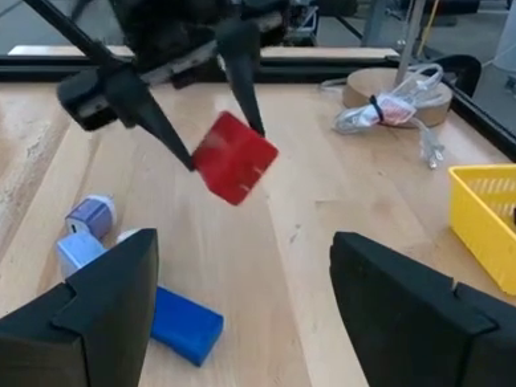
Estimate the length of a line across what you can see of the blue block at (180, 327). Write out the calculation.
True size ≈ 3.4 cm
Endpoints: (170, 348), (193, 303)
Apparent size = sqrt((193 - 170)^2 + (348 - 303)^2) = 51 px
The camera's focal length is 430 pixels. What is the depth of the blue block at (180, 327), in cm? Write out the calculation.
Depth = focal length * true size / apparent size = 430 * 3.4 / 51 = 28.7 cm
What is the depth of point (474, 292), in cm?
7.0
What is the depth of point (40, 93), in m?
0.645
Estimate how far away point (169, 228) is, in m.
0.395
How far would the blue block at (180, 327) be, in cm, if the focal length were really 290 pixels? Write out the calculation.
Depth = focal length * true size / apparent size = 290 * 3.4 / 51 = 19.3 cm
